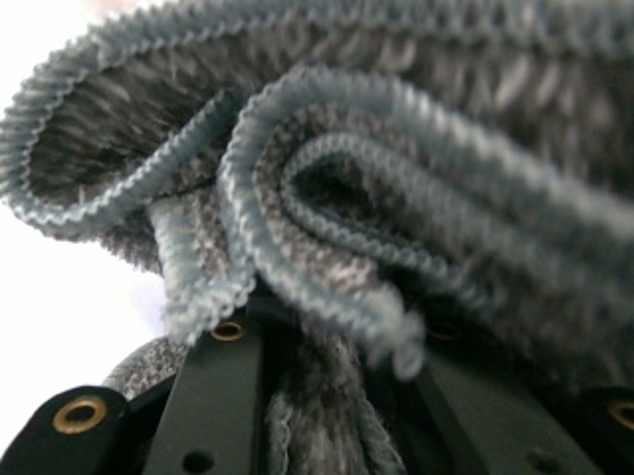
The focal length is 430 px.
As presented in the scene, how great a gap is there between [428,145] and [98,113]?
0.062m

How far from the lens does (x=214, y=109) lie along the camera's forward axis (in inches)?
3.14

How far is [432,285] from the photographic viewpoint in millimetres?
77

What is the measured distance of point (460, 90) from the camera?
0.200 feet

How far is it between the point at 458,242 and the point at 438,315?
1.7 centimetres

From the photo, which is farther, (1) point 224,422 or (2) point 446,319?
(2) point 446,319

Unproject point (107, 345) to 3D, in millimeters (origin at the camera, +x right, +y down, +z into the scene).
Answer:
(-84, 43, 165)

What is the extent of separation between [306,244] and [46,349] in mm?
147

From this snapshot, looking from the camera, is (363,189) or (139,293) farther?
(139,293)

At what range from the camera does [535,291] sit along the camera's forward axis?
68 mm

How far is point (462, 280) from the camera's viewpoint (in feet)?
0.245

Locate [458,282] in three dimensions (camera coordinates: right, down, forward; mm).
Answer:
(23, 7, 75)

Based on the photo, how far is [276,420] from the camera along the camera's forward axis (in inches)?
2.71

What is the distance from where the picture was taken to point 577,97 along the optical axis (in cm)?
5.5

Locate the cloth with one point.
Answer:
(411, 169)

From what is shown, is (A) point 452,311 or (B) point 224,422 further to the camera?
(A) point 452,311

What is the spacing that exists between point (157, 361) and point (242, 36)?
69mm

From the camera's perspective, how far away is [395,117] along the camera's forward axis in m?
0.065
